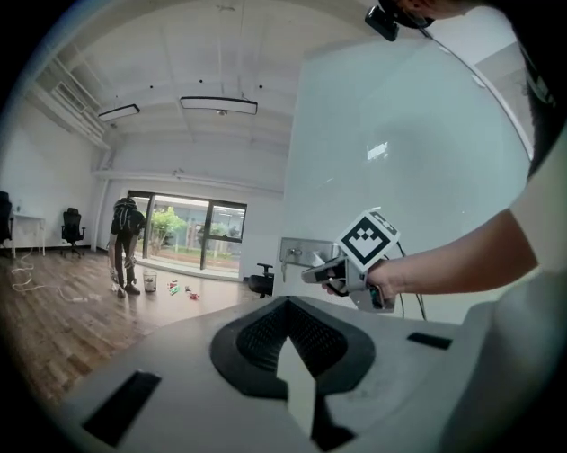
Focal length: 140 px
What's the depth to point <238, 193>? (Unit: m) about 3.05 m
Point <376, 222> or point <203, 231>: which one is farther away from the camera? point <203, 231>
Estimate the distance between the camera and point <279, 126>. (Unit: m) about 2.44 m
Please verify whether the lens is less than 1 m from point <288, 104>. Write 1 for yes and 0 for no. 0
Find the distance between point <182, 124> and the camera. (Unit: m) about 2.26 m
Along the viewing direction, how far away is point <200, 121>? (Unit: m) about 2.27 m
